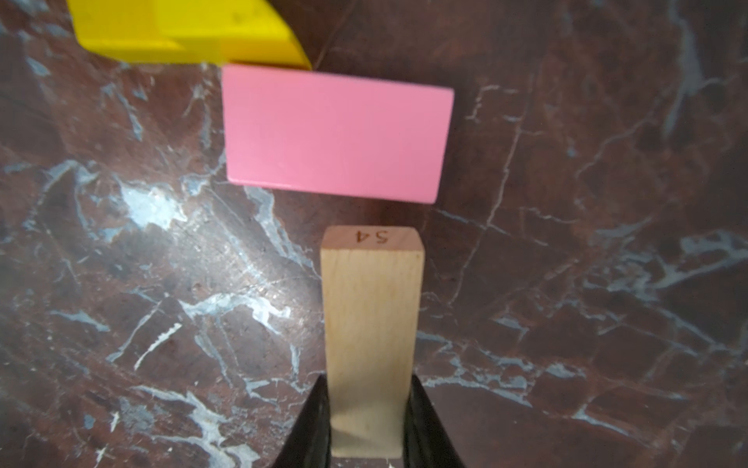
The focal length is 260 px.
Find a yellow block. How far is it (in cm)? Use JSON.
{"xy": [146, 31], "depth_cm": 6.4}
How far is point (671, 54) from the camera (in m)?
0.080
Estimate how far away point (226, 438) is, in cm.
12.5
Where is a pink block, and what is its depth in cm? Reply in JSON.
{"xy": [323, 133], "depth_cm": 7.1}
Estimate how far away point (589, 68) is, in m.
0.081
